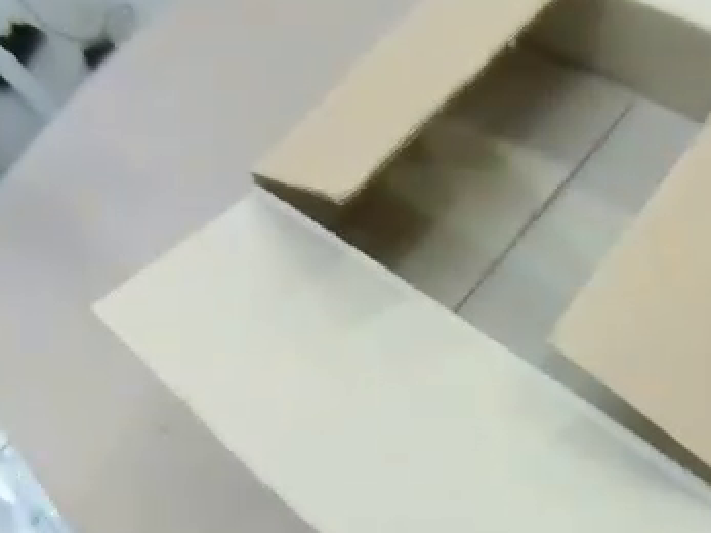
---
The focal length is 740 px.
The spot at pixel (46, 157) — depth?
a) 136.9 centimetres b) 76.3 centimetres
b
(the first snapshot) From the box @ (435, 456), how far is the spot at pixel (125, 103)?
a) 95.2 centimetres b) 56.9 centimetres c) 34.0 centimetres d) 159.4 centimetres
b
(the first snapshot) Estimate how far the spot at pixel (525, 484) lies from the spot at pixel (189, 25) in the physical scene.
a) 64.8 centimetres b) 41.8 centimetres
a
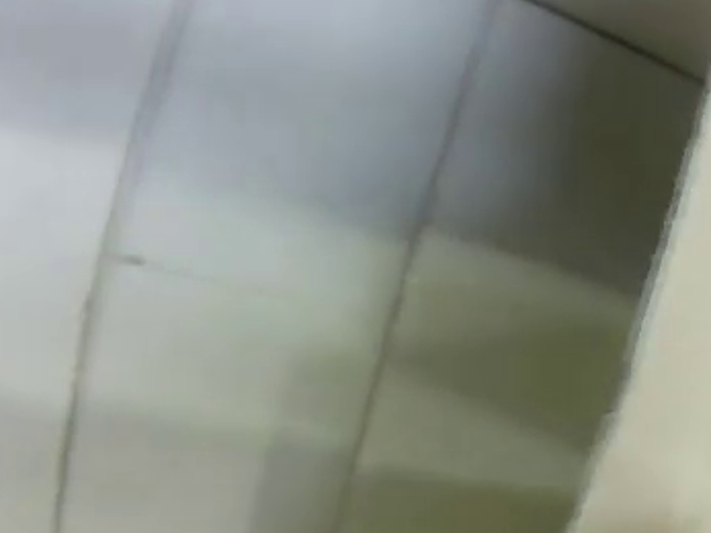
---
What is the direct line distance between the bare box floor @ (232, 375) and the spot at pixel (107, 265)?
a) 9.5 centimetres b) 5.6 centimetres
b
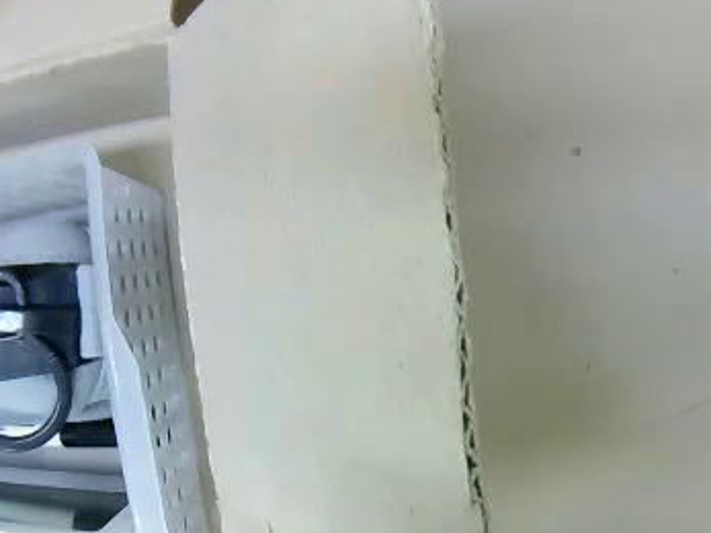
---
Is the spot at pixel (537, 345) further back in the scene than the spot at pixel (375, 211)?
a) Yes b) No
a
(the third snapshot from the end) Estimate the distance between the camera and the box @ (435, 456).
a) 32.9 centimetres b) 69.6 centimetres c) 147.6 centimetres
a
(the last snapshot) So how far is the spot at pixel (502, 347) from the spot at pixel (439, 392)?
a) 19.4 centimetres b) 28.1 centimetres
a
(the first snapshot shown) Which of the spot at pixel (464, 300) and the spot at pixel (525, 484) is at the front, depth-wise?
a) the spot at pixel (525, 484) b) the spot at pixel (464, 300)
a
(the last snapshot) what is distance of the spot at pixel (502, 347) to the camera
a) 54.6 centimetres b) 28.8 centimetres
b
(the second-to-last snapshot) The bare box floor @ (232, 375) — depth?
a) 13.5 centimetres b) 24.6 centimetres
b
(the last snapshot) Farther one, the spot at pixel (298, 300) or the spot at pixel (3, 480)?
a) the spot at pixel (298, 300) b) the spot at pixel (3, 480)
b
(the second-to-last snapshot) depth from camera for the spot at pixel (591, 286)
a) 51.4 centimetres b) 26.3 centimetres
b
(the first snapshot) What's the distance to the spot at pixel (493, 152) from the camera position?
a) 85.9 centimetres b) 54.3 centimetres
b
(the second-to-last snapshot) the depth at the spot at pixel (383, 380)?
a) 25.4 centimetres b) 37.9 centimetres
a
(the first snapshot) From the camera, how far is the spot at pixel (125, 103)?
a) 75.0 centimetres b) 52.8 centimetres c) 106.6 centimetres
a
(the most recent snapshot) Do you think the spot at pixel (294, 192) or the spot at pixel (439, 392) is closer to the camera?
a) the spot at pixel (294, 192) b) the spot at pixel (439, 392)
b
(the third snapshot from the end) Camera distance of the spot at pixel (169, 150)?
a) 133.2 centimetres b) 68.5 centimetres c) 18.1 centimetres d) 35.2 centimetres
b
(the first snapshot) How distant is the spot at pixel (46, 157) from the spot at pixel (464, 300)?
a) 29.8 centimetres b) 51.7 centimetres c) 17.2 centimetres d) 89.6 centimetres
b
